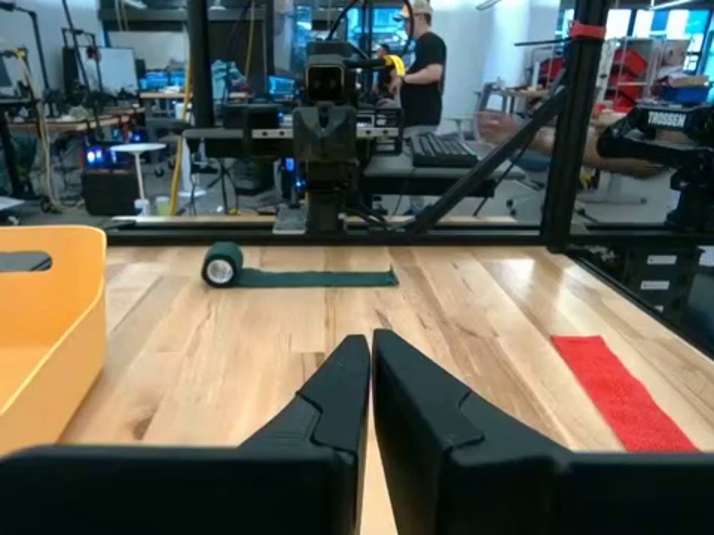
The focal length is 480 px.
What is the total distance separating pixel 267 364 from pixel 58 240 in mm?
215

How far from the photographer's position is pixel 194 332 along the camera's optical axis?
494mm

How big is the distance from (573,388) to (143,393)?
1.200 ft

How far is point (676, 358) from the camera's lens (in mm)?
471

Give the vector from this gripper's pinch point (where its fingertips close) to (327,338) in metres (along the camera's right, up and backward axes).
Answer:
(-0.034, -0.052, -0.382)

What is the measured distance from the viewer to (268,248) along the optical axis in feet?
2.427

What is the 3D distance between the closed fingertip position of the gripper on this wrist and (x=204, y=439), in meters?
0.283

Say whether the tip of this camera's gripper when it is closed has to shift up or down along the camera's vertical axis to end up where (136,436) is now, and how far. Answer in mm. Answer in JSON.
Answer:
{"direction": "down", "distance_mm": 105}

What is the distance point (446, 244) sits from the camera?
2.543 ft

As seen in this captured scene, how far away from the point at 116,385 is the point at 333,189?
44.2cm

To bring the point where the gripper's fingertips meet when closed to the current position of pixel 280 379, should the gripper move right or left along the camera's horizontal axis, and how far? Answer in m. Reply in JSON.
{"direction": "left", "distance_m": 0.072}

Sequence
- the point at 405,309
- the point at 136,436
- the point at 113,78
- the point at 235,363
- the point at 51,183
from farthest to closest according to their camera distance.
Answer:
the point at 113,78, the point at 51,183, the point at 405,309, the point at 235,363, the point at 136,436

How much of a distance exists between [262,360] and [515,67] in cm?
528.2

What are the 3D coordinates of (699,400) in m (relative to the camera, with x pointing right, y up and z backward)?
(0.282, -0.110, -0.410)

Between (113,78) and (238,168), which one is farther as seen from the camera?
(113,78)

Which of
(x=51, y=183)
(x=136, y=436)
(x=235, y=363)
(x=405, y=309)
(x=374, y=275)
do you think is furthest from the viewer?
(x=51, y=183)

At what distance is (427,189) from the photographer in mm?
1116

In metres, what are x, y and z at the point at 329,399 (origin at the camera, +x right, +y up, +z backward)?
(-0.004, -0.019, -0.071)

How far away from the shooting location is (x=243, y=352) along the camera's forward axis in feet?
1.506

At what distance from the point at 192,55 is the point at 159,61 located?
14.760ft

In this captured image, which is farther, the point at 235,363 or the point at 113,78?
the point at 113,78

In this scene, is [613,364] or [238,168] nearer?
[613,364]

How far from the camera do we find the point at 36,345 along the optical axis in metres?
0.428

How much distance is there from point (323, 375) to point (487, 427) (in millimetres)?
28

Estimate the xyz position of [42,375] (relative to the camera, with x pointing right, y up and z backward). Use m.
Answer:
(-0.194, -0.066, -0.282)

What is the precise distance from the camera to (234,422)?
1.192ft

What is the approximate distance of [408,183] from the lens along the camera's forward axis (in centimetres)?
111.4
